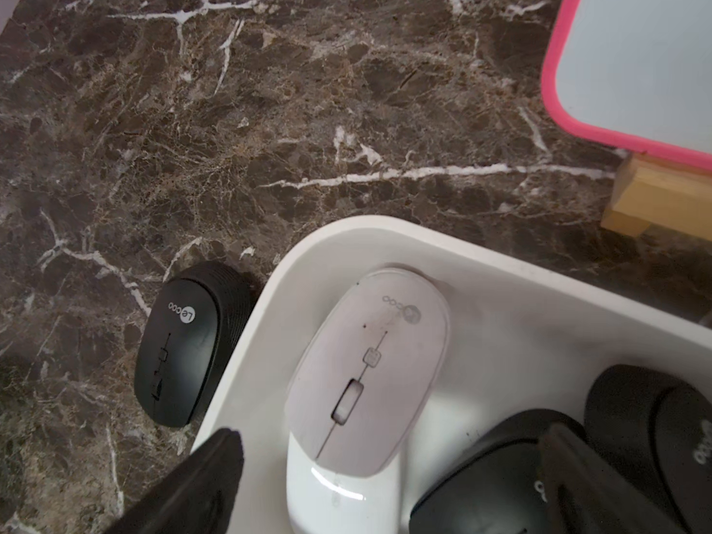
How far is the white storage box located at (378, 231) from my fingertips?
3.2 in
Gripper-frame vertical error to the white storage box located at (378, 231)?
up by 1.4 in
